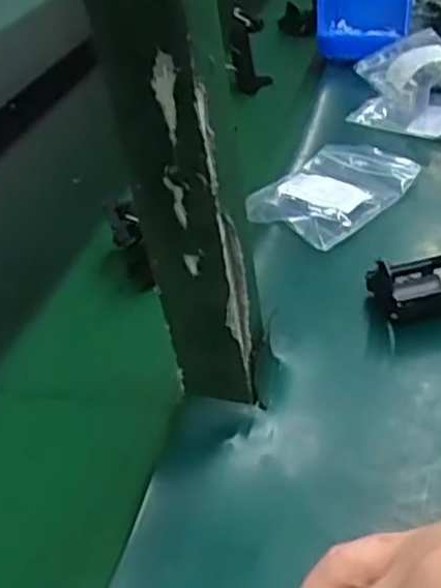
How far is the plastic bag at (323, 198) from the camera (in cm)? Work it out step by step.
Edge pixels: (247, 216), (420, 166)
Real size ~ 14.9 cm
Size in the image = sqrt((420 - 247)**2 + (216 - 166)**2) = 180 px
Focal length ~ 720 px
Distance from the camera = focal length * real size / size in the image = 720 * 14.9 / 180 = 59.6 cm
